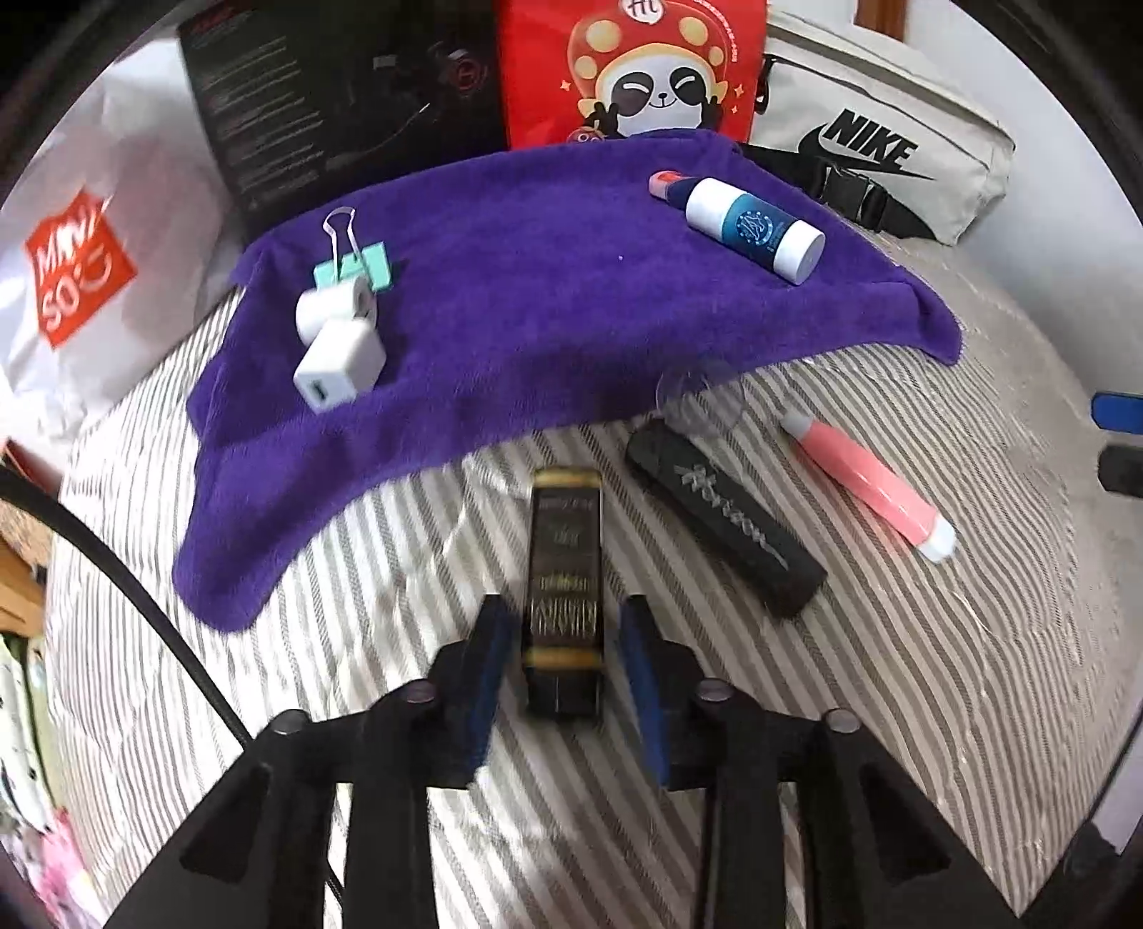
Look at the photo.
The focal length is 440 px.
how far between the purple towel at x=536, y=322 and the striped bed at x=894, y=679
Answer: Around 20.0 centimetres
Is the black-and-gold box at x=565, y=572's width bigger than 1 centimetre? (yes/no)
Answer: Yes
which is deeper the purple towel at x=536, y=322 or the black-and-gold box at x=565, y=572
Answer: The purple towel
